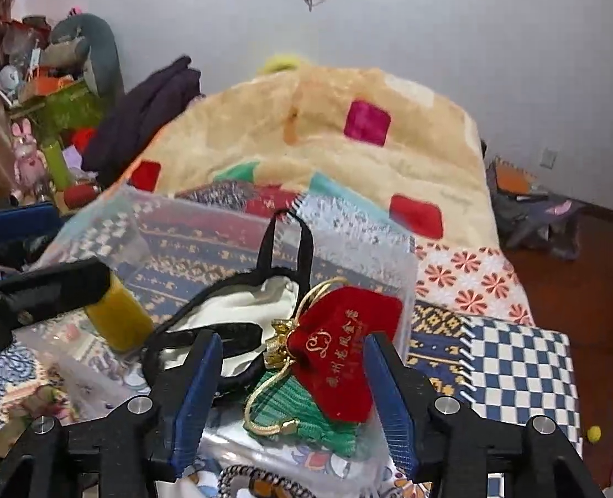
How far away from the viewer does the green cloth at pixel (x=300, y=415) sit?
Answer: 18.9 centimeters
Let me know the depth of the red pouch at pixel (x=342, y=360).
Answer: 18.1 centimeters
does the point at (x=328, y=114) exceed 100 centimeters in distance from the camera
Answer: No
